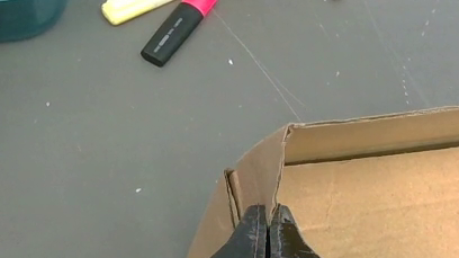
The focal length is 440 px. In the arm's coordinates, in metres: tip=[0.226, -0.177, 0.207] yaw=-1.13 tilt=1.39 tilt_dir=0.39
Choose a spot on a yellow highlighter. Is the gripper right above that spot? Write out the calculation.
Yellow highlighter: pixel (129, 5)
Where the gripper would land: (269, 217)
Offset right in the image ~ -0.091 m
Offset up in the image ~ 0.272 m
Image right, in the arm's axes = (cos(yaw), sin(yaw)) = (cos(-1.13), sin(-1.13)) = (0.427, -0.904)
Image up, in the arm's axes = (-sin(yaw), cos(yaw)) = (0.904, 0.427)
Move = offset right * image right + offset up * image up = -0.091 * (0.427, -0.904) + 0.272 * (0.904, 0.427) = (0.207, 0.198) m
Target = tip + move = (0.226, -0.177) + (0.207, 0.198) = (0.433, 0.021) m
Distance to move = sqrt(0.207**2 + 0.198**2) = 0.286 m
Lined up (within 0.02 m)? 0.286 >= 0.02, so no
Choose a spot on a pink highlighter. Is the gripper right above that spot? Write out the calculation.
Pink highlighter: pixel (199, 1)
Where the gripper would land: (269, 217)
Offset right in the image ~ -0.027 m
Offset up in the image ~ 0.292 m
Image right, in the arm's axes = (cos(yaw), sin(yaw)) = (cos(-1.13), sin(-1.13)) = (0.427, -0.904)
Image up, in the arm's axes = (-sin(yaw), cos(yaw)) = (0.904, 0.427)
Move = offset right * image right + offset up * image up = -0.027 * (0.427, -0.904) + 0.292 * (0.904, 0.427) = (0.252, 0.149) m
Target = tip + move = (0.226, -0.177) + (0.252, 0.149) = (0.478, -0.028) m
Distance to move = sqrt(0.252**2 + 0.149**2) = 0.293 m
Lined up (within 0.02 m)? 0.293 >= 0.02, so no
